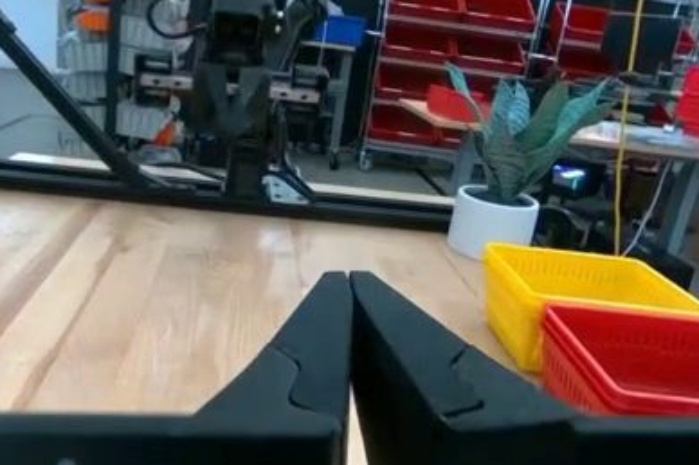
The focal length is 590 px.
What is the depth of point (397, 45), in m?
4.252
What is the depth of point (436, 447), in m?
0.060
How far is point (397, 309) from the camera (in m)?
0.087
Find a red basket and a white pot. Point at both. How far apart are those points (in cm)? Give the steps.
Red basket: at (633, 363), depth ≈ 43.0 cm
White pot: at (485, 220), depth ≈ 68.4 cm
Offset in the image plane ≈ 9.8 cm
Depth offset = 68.4 − 43.0 = 25.4 cm
Total distance = √(offset in the image plane² + depth offset²) = √(9.8² + 25.4²) = 27.2 cm
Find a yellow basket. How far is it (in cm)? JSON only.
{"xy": [597, 280], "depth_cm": 54.0}
